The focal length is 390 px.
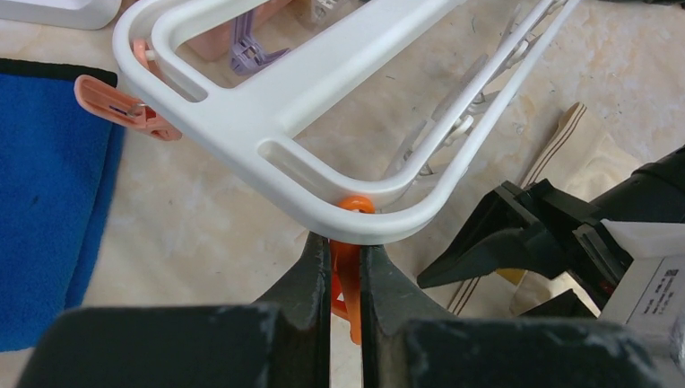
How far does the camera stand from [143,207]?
0.231 meters

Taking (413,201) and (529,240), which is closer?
(413,201)

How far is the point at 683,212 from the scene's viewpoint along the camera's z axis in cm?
16.1

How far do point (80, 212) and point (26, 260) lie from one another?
3.2 centimetres

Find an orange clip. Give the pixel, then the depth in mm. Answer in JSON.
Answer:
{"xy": [346, 286], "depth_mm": 128}

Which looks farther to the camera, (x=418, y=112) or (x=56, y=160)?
(x=418, y=112)

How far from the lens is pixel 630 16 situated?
1.290ft

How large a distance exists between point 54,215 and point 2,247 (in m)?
0.027

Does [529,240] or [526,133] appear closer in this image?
[529,240]

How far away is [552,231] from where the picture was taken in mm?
199

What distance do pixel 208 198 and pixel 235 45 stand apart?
0.093 m

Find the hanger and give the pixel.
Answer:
(258, 125)

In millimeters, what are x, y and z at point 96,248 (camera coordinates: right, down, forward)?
(-136, 30, 215)

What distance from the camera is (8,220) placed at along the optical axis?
0.197 metres

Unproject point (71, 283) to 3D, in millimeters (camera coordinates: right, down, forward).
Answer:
(-141, 46, 203)

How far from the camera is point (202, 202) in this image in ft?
0.788

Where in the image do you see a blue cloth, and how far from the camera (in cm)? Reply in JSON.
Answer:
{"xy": [25, 197], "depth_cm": 20.1}

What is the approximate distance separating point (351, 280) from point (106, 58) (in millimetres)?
223

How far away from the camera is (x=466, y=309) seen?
26.6 cm

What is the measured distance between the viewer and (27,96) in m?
0.207
